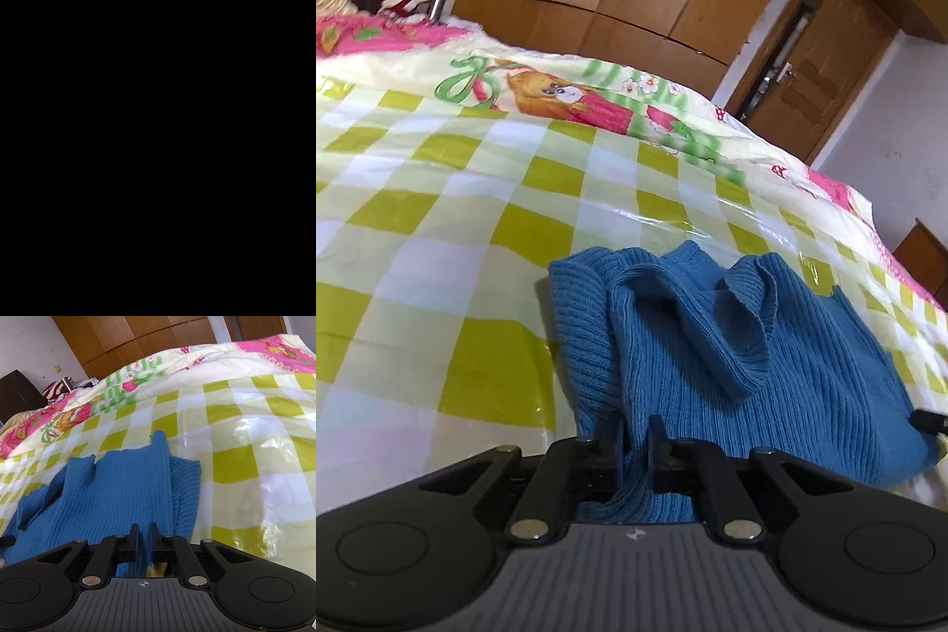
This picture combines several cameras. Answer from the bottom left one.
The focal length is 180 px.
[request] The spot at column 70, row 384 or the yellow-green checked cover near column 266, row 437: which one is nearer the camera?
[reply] The yellow-green checked cover near column 266, row 437
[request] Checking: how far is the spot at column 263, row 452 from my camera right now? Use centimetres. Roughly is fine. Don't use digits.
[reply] Nineteen centimetres
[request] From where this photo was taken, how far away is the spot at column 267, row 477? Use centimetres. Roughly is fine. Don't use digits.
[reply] Seventeen centimetres
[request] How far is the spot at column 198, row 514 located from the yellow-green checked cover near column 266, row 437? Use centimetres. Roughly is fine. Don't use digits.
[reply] Fourteen centimetres
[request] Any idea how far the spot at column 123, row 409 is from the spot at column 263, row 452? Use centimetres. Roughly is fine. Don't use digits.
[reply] Thirty-six centimetres
